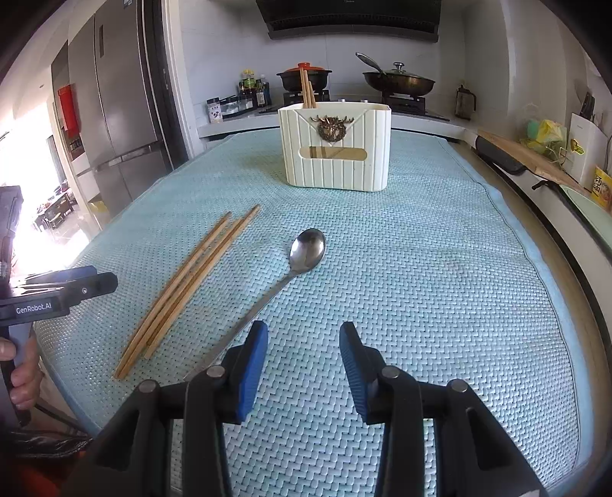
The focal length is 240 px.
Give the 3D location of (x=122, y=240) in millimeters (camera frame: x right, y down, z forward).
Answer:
(-304, -41, 312)

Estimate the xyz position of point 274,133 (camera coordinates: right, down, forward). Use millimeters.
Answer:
(-93, -438, 694)

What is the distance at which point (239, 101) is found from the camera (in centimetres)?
87.8

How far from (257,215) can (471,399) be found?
0.302 metres

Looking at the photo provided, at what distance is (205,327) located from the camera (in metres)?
0.181

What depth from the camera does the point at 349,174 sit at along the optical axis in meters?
0.319

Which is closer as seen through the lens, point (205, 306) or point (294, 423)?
point (294, 423)

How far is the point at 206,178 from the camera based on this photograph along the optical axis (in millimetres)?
444

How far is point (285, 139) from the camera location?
31.0cm

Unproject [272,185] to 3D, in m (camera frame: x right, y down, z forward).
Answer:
(-0.050, -0.133, 0.378)

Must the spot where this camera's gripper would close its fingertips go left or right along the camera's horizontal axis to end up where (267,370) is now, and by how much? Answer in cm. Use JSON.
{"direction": "left", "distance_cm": 2.6}

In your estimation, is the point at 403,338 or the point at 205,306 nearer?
the point at 403,338

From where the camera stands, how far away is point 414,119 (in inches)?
23.73

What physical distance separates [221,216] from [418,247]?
262 mm

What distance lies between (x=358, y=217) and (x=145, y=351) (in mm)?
268

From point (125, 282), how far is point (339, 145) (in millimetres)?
335

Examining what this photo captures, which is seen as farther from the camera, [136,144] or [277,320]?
[136,144]

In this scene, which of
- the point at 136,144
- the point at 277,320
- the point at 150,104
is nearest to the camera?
the point at 277,320

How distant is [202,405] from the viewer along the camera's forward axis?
5.9 cm

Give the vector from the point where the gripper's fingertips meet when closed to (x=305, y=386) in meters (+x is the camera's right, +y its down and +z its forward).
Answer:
(0.001, 0.045, 0.013)

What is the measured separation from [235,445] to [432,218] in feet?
1.050

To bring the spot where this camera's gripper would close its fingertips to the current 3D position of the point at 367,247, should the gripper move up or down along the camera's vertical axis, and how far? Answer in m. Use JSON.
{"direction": "up", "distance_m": 0.055}

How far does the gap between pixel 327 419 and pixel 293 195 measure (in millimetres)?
289

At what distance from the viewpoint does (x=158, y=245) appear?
0.284m

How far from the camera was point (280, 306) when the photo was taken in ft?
0.641

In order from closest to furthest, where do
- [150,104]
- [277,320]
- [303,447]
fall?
[303,447]
[277,320]
[150,104]

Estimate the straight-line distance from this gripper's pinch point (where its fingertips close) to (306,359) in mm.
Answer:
42
